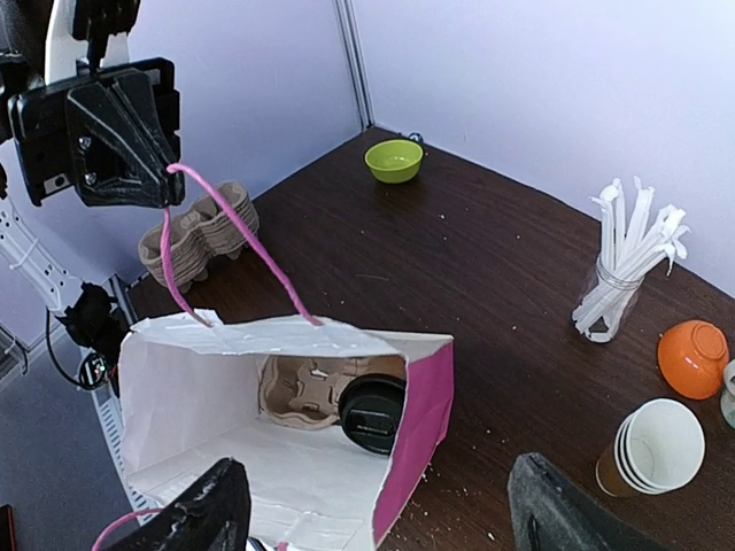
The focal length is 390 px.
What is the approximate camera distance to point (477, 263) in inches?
23.17

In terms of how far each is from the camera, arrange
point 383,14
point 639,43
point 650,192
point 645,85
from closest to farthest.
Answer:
1. point 650,192
2. point 639,43
3. point 645,85
4. point 383,14

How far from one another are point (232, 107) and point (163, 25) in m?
0.234

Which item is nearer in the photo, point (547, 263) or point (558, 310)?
point (558, 310)

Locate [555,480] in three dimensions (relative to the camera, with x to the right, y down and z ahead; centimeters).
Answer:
(4.1, 4.7, 7.3)

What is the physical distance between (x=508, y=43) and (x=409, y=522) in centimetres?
71.5

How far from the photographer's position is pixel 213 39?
2.038 ft

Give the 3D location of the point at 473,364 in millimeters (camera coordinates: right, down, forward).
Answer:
(128, 117, 478)

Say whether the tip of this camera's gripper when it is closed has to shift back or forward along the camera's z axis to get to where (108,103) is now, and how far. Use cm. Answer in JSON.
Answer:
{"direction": "forward", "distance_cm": 4.9}

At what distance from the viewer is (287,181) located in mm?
826

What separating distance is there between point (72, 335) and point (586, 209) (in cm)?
90.0

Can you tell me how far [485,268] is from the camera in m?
0.580

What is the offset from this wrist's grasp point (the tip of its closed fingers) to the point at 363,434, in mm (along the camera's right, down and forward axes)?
(-11, 99, 256)

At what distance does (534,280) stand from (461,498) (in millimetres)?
329

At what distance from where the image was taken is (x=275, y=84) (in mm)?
767

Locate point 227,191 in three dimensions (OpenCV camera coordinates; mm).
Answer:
(-257, -144, 646)

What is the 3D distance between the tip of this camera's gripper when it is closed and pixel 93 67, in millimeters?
230

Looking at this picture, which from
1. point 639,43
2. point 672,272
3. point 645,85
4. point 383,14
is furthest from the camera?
point 383,14

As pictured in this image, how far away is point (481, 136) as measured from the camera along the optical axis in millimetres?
736

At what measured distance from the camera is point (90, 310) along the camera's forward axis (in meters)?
0.479

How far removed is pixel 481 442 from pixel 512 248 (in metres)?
0.318

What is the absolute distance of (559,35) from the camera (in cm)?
47.6

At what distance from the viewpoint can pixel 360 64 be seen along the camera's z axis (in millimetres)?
863

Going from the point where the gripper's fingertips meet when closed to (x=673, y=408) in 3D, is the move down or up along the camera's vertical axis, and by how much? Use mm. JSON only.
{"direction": "down", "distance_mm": 72}

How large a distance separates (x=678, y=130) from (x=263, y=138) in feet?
2.631

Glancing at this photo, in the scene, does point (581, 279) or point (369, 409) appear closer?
point (369, 409)
